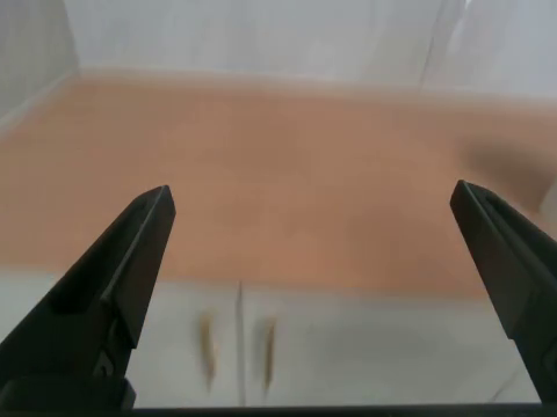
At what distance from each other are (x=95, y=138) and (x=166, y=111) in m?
0.147

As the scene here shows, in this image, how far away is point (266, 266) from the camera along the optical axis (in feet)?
1.399

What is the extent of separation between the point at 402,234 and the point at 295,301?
170 mm

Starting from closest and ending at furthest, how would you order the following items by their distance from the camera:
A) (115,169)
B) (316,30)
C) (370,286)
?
1. (370,286)
2. (115,169)
3. (316,30)

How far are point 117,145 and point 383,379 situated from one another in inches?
21.83

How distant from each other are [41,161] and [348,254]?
46.5 centimetres

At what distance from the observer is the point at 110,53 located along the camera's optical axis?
0.866 meters

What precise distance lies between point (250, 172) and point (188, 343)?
10.18 inches

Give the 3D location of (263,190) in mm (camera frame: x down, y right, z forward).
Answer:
(-26, -20, 540)

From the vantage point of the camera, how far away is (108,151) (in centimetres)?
59.8

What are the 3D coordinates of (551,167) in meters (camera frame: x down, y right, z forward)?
(-0.073, 0.481, 0.648)

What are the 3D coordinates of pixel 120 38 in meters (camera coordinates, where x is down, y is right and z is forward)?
(-0.378, -0.351, 0.845)

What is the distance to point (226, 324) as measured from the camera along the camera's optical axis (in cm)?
47.4

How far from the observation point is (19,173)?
536 mm

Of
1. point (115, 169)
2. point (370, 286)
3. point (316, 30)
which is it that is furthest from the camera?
point (316, 30)

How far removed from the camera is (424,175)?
0.600 meters

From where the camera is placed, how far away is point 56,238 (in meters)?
0.442

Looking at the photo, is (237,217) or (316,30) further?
(316,30)

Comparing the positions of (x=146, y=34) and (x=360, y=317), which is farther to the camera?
(x=146, y=34)

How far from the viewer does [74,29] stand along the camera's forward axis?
2.738 ft

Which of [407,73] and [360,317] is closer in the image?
[360,317]

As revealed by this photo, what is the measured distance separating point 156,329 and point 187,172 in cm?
22.5

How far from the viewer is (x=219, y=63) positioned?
87.1 cm
